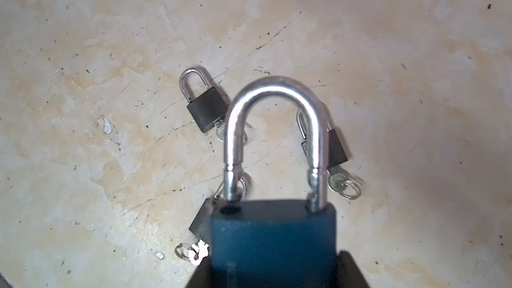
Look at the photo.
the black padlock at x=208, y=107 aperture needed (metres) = 0.03
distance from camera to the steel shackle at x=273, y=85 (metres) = 0.09
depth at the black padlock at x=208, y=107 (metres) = 0.27
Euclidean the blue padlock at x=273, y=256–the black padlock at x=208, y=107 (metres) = 0.20
